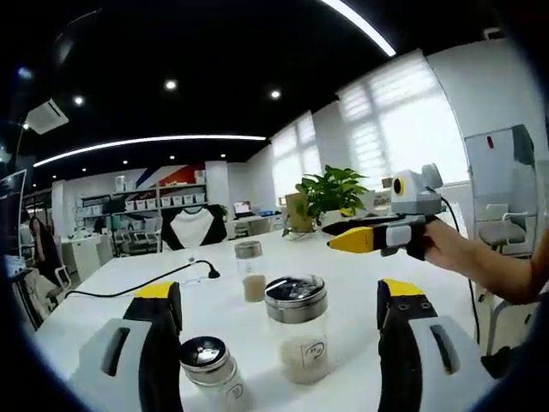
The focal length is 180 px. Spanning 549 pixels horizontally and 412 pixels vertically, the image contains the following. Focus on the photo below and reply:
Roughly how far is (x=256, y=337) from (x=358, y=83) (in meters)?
3.089

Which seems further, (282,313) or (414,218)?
(414,218)

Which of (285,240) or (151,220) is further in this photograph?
(151,220)

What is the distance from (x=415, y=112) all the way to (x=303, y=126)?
2236 mm

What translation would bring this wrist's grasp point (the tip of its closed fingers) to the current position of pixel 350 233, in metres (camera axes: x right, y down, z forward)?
(0.082, -0.018, 0.067)

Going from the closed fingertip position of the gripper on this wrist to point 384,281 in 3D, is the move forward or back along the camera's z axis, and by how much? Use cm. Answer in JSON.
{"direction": "back", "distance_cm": 3.1}

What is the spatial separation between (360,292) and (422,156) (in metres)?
2.201

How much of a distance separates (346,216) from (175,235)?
1.062 metres

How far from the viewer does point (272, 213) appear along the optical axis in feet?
11.916

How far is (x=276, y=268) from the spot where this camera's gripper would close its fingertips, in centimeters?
43.4

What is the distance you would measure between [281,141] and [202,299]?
13.469 feet

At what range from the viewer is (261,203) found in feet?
17.102

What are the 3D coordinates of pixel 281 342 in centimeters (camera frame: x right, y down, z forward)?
(0.1, 12.0, 12.4)

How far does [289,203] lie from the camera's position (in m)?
1.177

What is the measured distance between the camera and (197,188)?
15.688 ft

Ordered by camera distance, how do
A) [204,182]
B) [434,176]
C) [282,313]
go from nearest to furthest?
[282,313] < [434,176] < [204,182]

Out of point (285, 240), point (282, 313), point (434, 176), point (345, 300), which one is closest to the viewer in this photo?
point (282, 313)

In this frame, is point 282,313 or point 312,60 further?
point 312,60

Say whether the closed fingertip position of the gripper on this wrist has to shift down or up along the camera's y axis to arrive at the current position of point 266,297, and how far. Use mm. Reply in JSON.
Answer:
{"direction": "down", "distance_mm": 25}

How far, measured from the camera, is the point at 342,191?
83.2 cm

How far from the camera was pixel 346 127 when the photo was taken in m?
2.530

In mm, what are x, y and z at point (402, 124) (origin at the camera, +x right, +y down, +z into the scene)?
(1584, -1038, 1769)

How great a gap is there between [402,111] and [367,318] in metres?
2.510

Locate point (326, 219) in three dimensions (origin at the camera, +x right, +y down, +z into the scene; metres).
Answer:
(0.234, 0.075, 0.893)

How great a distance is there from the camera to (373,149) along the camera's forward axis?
222.0cm

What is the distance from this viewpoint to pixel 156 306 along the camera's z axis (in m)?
0.068

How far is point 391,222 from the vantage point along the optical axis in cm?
19.1
